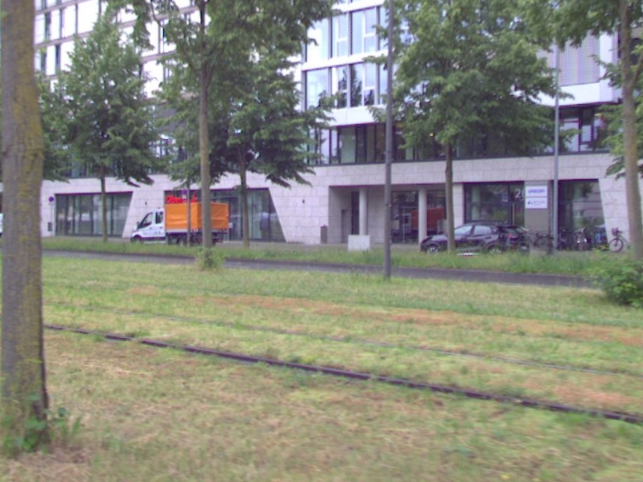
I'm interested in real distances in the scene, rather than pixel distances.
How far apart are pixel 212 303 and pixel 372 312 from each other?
2411 mm

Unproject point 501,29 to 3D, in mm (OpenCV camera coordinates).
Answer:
(6006, -6938, 26832)

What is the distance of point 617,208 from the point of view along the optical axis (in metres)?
38.0

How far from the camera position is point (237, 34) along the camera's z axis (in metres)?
17.8

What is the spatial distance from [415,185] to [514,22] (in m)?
21.6

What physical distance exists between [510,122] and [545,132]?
5.42 ft

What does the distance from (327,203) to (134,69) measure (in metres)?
14.6

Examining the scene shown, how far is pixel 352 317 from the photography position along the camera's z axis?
10051mm

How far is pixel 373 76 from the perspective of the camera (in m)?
43.4

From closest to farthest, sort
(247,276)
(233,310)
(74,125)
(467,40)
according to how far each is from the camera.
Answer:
(233,310) → (247,276) → (467,40) → (74,125)

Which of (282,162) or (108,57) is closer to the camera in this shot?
(282,162)

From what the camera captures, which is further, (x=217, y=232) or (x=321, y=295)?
(x=217, y=232)

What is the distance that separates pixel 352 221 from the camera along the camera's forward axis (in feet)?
165

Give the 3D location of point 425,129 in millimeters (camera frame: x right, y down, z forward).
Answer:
(3299, -3465, 25418)

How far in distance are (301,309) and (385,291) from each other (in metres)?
3.52

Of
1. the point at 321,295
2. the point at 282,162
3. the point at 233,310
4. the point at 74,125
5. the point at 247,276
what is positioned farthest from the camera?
the point at 74,125

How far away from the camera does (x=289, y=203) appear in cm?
5002

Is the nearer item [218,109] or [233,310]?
[233,310]

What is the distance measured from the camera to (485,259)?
24.7 meters

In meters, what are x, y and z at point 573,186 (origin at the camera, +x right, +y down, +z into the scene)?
(12.31, -2.62, 39.79)

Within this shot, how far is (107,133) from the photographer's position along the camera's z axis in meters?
37.2

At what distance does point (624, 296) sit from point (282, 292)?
18.1ft

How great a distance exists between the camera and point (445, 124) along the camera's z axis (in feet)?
82.1
